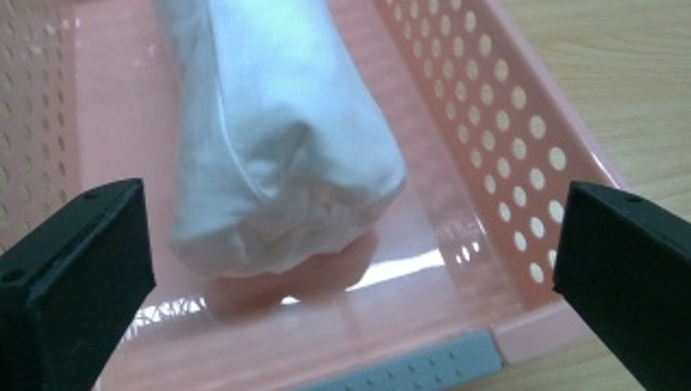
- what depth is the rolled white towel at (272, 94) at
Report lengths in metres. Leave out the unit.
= 0.148
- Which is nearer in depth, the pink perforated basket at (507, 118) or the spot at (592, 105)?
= pink perforated basket at (507, 118)
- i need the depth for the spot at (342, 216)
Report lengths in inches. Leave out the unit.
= 7.5
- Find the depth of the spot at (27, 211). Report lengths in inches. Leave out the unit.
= 6.9
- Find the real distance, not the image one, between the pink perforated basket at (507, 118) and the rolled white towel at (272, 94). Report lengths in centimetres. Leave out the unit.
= 11.1
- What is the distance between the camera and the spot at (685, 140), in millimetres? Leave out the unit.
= 288
